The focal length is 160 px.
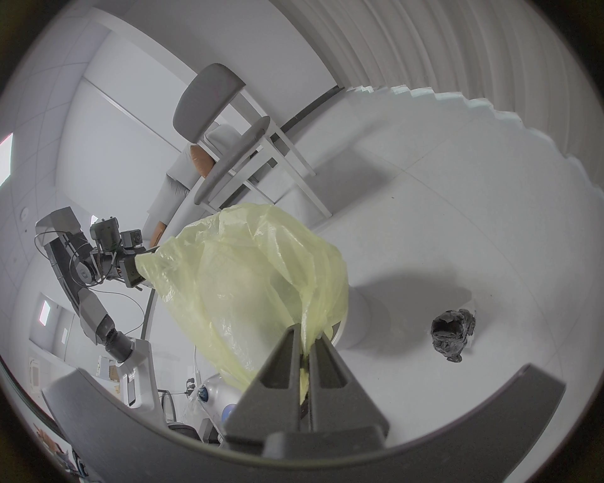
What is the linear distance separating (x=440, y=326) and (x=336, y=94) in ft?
7.995

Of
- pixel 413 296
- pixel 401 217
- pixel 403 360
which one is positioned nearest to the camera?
pixel 403 360

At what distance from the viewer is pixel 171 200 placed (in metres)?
1.665

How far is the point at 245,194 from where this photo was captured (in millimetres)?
1509

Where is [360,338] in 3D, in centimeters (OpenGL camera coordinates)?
(15.2, -25.0, -36.8)

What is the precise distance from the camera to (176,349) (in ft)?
3.546

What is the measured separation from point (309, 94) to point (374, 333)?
2.363 meters

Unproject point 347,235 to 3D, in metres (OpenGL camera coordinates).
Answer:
(0.175, 0.026, -0.598)

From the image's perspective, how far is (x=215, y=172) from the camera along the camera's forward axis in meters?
0.476

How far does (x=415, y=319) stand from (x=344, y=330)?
10.02 inches

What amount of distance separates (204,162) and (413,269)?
1.494m

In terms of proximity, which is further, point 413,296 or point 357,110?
point 357,110

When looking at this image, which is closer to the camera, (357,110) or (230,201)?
(357,110)

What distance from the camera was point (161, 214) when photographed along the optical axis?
174.8 centimetres

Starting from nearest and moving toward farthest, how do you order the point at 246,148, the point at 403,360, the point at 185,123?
1. the point at 403,360
2. the point at 246,148
3. the point at 185,123

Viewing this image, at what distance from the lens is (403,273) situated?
41.4 centimetres

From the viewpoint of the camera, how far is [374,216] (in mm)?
557

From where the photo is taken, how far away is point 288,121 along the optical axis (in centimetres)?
174.8

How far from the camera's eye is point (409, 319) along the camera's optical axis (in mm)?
348

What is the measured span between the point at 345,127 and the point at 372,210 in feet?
2.706

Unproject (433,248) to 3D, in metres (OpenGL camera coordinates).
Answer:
(0.377, -0.020, -0.383)

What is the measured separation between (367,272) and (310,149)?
1.031 m

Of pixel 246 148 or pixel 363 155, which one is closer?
pixel 246 148
